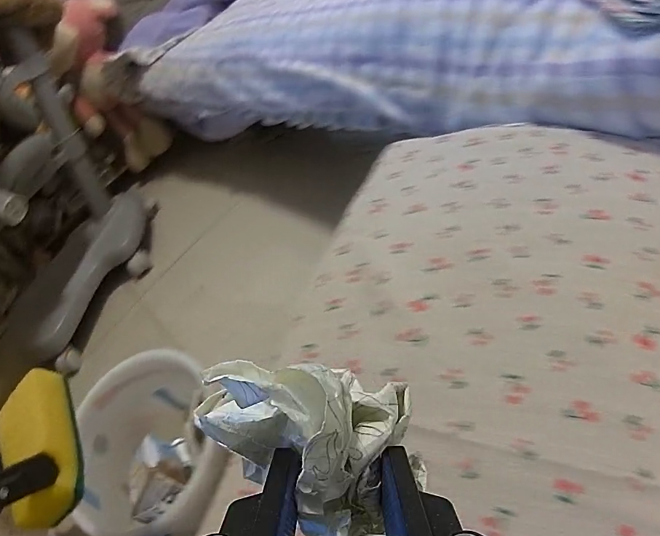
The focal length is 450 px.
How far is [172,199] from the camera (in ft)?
4.494

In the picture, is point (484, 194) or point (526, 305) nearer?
point (526, 305)

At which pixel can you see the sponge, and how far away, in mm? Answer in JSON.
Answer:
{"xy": [37, 447], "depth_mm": 207}

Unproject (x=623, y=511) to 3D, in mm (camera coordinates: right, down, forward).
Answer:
(145, 112, 161)

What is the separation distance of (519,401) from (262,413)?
0.170 meters

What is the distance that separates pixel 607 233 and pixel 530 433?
0.162m

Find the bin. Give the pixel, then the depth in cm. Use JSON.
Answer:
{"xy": [118, 404], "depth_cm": 41.4}

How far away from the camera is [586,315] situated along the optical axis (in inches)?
9.59

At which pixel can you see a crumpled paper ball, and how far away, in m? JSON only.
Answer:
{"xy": [317, 418], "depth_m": 0.111}

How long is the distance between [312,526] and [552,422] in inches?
6.27

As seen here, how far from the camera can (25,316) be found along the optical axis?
1.096m

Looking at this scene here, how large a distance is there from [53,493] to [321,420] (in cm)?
19.4

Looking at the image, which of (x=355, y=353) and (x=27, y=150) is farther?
(x=27, y=150)

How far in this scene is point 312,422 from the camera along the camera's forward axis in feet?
0.359

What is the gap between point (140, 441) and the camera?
44.1 cm

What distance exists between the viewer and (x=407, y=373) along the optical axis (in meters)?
0.267

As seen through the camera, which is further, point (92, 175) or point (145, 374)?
point (92, 175)

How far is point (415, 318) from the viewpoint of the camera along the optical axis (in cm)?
29.2

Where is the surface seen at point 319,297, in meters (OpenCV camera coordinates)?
(-0.008, 0.024, 0.359)

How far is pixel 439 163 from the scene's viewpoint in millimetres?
412
